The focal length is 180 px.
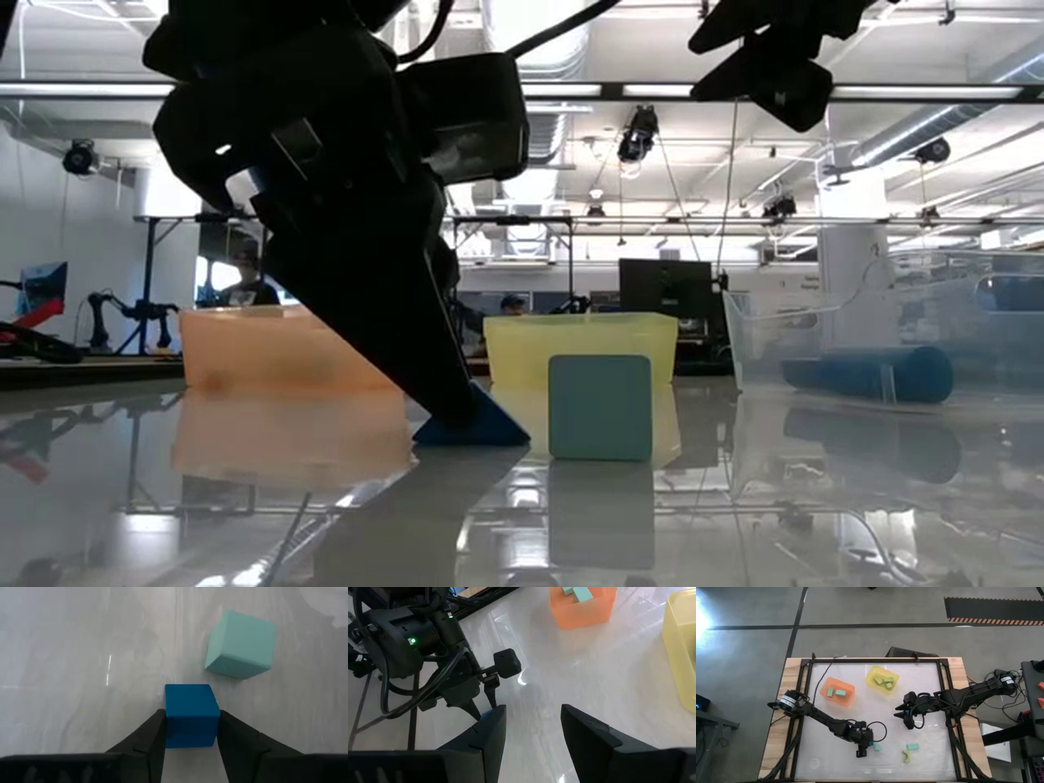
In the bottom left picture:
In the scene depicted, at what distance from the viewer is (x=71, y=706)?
100 mm

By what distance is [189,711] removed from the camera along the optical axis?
9.3cm

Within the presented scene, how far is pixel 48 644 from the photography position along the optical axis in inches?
4.08

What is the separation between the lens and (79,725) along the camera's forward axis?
0.10 metres

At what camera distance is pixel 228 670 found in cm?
10.7

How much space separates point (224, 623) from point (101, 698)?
81mm

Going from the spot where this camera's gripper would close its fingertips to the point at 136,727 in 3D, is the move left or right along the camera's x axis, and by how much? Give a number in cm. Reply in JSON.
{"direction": "left", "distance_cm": 3.3}

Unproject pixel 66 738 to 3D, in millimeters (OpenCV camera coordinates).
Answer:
(-60, 29, 96)

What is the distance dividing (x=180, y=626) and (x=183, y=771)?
0.298ft

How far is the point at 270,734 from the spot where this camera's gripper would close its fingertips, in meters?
0.05

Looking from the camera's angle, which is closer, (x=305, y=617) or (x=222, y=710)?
(x=222, y=710)

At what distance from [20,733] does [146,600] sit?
10.7cm

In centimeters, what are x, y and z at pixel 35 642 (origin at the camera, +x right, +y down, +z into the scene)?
(-8.3, -2.6, 10.3)

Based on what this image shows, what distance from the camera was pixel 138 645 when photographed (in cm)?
11.2

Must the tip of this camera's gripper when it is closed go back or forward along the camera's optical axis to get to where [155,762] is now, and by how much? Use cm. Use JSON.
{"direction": "back", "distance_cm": 3.8}

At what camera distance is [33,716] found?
0.10 metres

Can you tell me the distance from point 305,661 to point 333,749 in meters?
0.06

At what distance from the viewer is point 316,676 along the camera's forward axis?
0.420ft

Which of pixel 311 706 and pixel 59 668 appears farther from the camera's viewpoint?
pixel 311 706

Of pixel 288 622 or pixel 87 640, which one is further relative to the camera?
pixel 288 622

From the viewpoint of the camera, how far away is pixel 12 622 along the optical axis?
0.10 m

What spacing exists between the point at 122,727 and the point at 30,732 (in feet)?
0.16

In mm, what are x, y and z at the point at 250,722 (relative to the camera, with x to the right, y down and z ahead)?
(49, 23, 114)

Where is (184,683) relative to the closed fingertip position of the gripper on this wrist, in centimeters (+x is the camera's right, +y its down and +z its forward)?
(-0.5, -2.1, 0.2)
